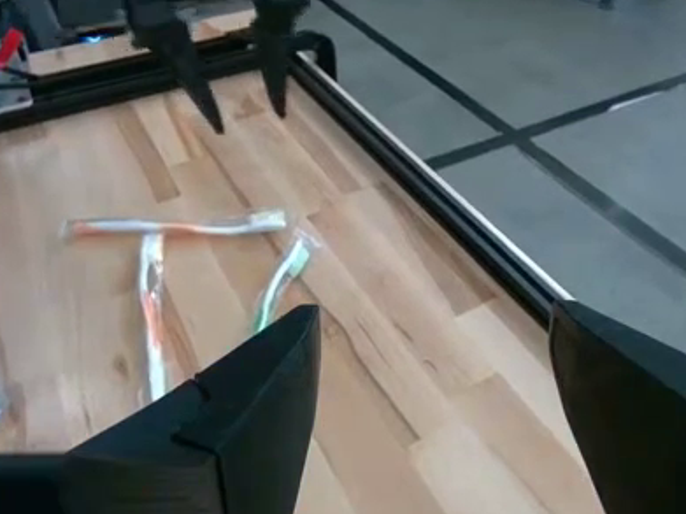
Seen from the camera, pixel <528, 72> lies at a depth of 2.43 m.
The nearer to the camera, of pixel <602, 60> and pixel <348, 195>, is pixel <348, 195>.
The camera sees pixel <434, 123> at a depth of 2.16 m.
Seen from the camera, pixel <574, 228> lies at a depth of 1.71 m.
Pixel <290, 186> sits 0.55 m from the camera.
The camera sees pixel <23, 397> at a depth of 0.40 m.
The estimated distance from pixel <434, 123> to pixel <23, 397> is 1.94 m.
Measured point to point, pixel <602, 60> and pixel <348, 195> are 2.44 m apart.
